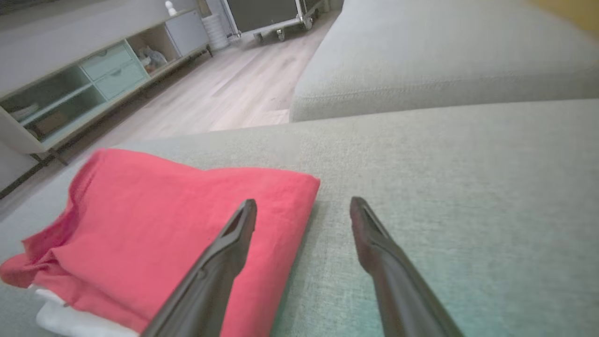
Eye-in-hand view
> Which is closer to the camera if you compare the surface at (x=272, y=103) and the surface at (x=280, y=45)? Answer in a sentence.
The surface at (x=272, y=103) sits closer.
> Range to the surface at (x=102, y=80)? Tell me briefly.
161.5 cm or so.
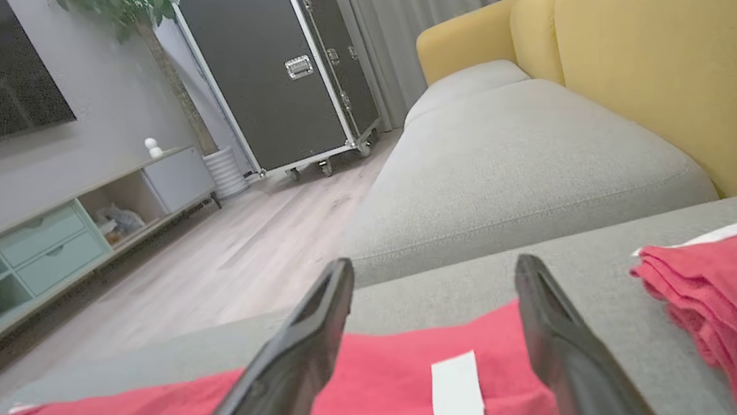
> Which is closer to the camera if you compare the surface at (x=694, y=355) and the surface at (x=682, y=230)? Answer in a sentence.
The surface at (x=694, y=355) sits closer.
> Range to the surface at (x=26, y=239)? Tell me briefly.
191.4 cm or so.
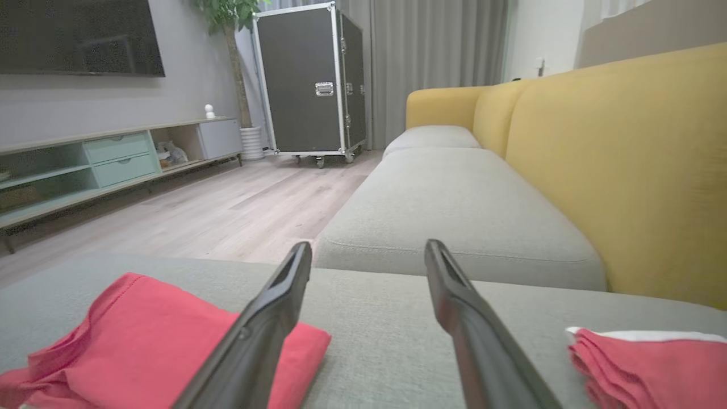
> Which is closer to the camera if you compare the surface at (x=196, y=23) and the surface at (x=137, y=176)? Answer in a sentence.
The surface at (x=137, y=176) sits closer.
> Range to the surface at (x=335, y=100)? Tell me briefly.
237.8 cm or so.
